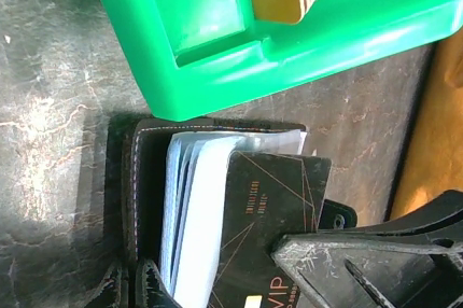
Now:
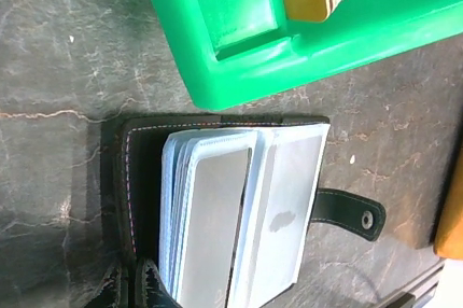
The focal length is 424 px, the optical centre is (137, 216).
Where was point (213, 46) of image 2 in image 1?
[173, 51]
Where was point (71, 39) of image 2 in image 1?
[7, 39]
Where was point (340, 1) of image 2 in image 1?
[315, 0]
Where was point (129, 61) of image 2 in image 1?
[78, 63]
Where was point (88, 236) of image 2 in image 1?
[39, 260]
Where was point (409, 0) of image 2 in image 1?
[388, 1]
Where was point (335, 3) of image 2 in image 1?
[310, 2]
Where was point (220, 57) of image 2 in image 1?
[181, 63]
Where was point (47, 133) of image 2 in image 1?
out of view
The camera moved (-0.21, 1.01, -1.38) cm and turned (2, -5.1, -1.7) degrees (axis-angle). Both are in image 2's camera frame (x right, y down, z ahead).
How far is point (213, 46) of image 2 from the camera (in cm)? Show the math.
Same point in image 1: (173, 51)
Lens distortion: small
Without the rotation = (173, 51) rotated by (-2, 5.1, 1.7) degrees = (215, 68)
Disparity in y = 68 − 46 = 22 px
Pixels from centre = 68 − 216 = -148 px
Depth = (focal length × move down − pixels from centre × move ahead) ÷ disparity = (424 × 1.01 − (-148) × (-1.38)) ÷ 22 = (428.24 − 204.24) ÷ 22 = 224 ÷ 22 = 10.2 cm
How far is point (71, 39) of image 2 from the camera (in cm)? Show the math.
Same point in image 1: (7, 39)
Lens distortion: small
Without the rotation = (7, 39) rotated by (-2, 5.1, 1.7) degrees = (54, 57)
Disparity in y = 57 − 39 = 18 px
Pixels from centre = 57 − 216 = -159 px
Depth = (focal length × move down − pixels from centre × move ahead) ÷ disparity = (424 × 1.01 − (-159) × (-1.38)) ÷ 18 = (428.24 − 219.42) ÷ 18 = 208.82 ÷ 18 = 11.6 cm
